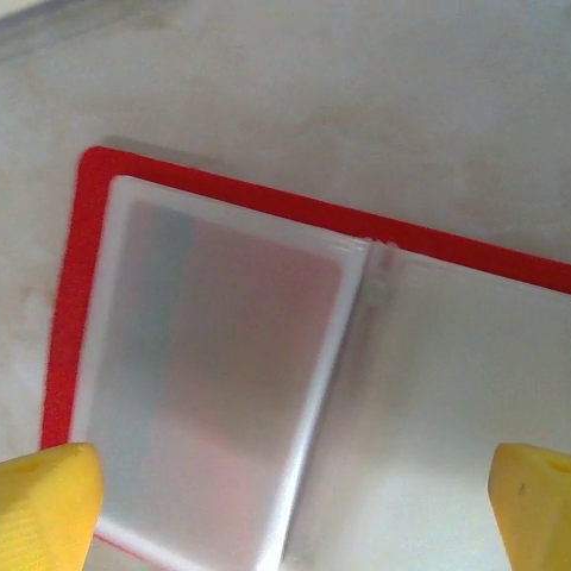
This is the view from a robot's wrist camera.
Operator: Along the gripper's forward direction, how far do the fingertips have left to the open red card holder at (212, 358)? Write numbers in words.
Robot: One inch
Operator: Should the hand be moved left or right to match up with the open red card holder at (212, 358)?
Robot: Left
